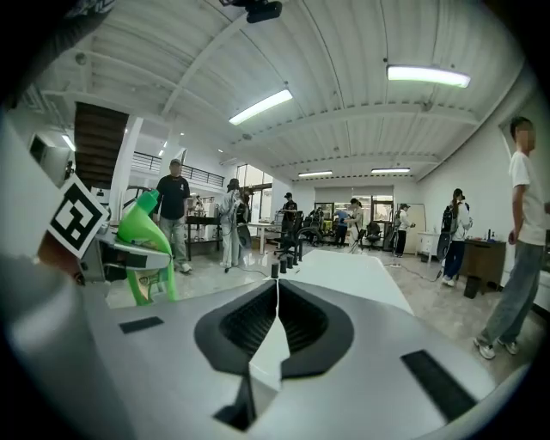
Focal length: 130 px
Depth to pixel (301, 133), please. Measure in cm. 274.4 cm
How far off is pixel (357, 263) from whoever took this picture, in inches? 42.2 in
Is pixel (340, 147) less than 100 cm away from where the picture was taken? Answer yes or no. no
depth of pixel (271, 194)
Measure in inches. 206.7 in
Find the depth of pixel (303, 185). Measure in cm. 539.3 cm
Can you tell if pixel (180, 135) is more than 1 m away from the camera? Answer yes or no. yes
